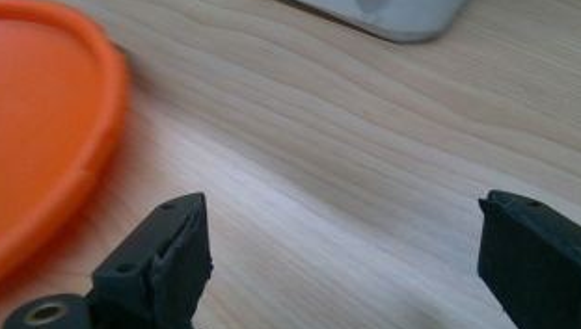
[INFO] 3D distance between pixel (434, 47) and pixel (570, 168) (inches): 2.9
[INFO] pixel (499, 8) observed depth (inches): 7.4
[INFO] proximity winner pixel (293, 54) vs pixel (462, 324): pixel (462, 324)
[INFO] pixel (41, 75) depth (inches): 7.2
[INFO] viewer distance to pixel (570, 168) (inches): 5.5
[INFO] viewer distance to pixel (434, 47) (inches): 7.0
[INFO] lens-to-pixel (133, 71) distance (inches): 7.4
